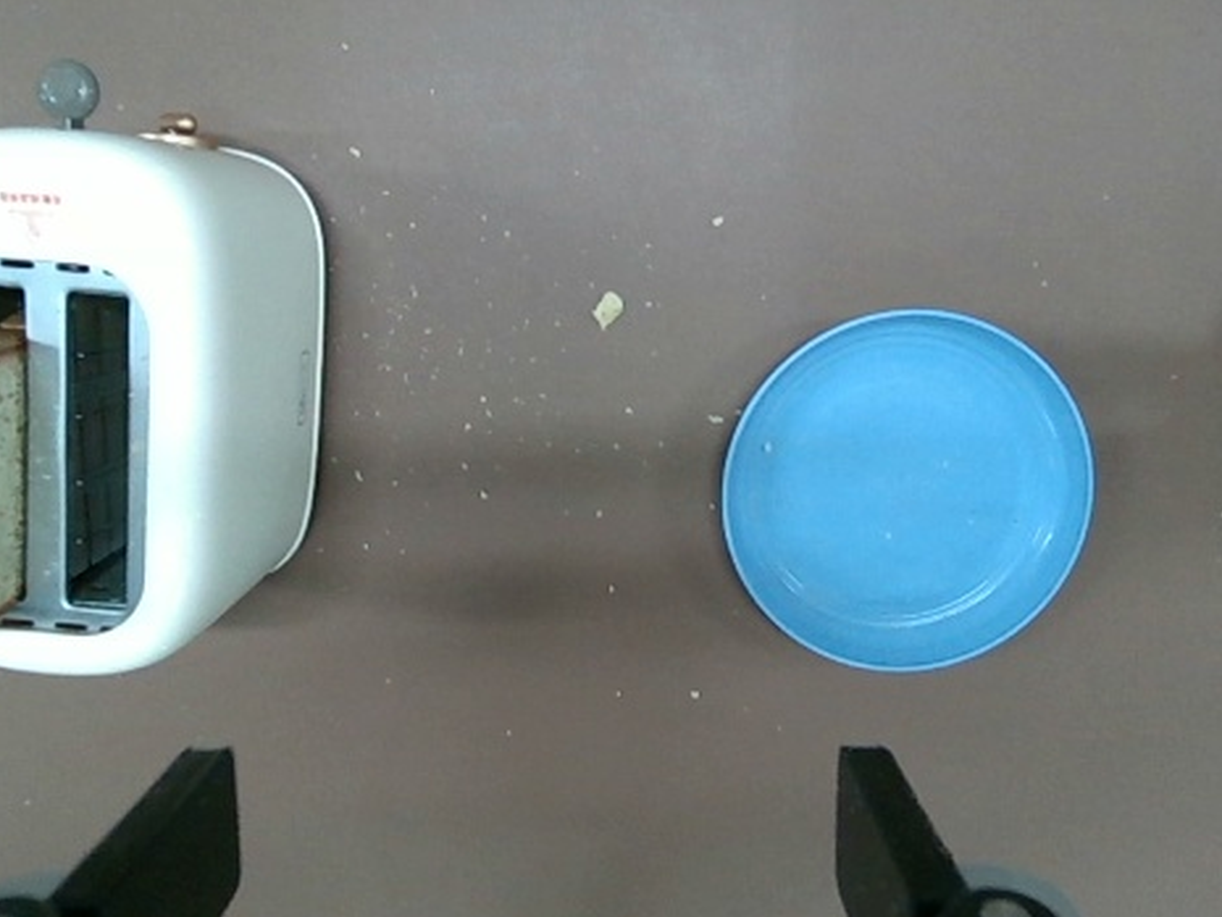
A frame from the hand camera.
The toaster is how far from the camera?
A) 83.6 cm
B) 39.1 cm

B

Is the plate at pixel (x=907, y=463)'s width under 9.5 cm?
A) No
B) Yes

A

Camera-to-plate at pixel (x=907, y=463) range?
A) 55.8 cm
B) 94.8 cm
C) 273.5 cm
D) 161.0 cm

A

